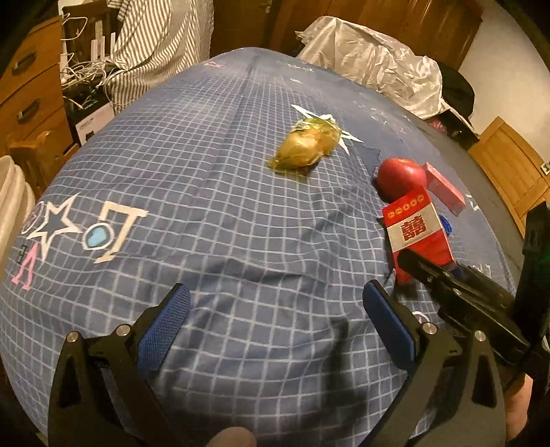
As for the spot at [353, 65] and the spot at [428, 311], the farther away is the spot at [353, 65].
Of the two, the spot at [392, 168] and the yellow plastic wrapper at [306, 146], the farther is the spot at [392, 168].
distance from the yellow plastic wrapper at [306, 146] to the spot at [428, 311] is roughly 21.2 centimeters
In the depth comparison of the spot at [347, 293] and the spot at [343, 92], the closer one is the spot at [347, 293].
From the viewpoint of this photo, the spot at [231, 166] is 19.3 centimeters away.
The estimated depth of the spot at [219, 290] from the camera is 11.5 centimeters.
